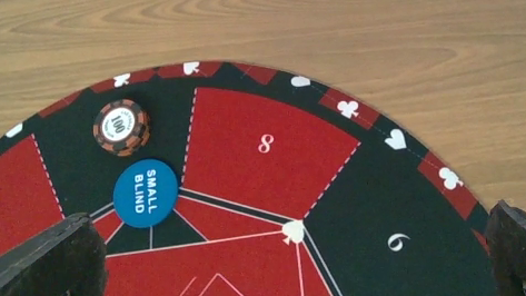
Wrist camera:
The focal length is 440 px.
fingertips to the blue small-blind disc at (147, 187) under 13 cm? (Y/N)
N.
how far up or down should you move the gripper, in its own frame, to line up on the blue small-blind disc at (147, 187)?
13.2 cm down.
